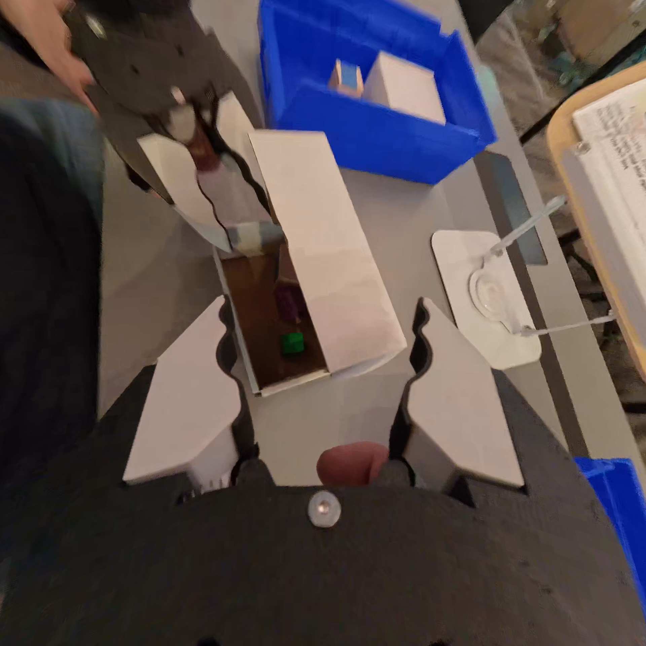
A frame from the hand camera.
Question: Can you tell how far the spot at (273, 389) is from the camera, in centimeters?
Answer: Approximately 23.3 centimeters

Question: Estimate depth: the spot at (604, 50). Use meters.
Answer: Approximately 2.374 meters

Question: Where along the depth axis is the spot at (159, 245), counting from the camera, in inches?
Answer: Approximately 10.6 inches

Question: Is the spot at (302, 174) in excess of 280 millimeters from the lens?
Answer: No

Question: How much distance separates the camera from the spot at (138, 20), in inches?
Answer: Approximately 6.0 inches

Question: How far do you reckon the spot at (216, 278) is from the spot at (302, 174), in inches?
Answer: Approximately 6.2 inches

